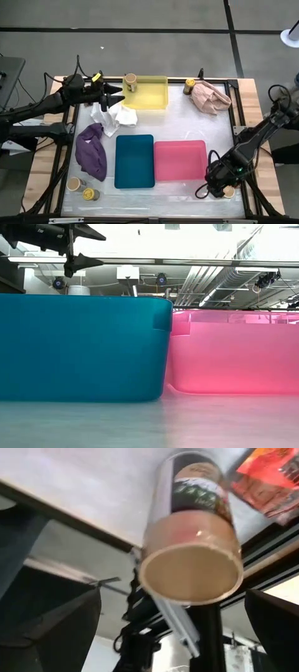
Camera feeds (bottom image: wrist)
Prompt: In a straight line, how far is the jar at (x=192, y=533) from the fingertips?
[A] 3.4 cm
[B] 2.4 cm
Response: A

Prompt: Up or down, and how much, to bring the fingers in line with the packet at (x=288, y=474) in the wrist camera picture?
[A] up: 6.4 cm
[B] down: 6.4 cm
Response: A

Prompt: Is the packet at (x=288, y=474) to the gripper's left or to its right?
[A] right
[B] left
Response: A

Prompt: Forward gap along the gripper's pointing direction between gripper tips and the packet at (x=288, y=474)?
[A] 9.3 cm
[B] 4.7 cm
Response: A

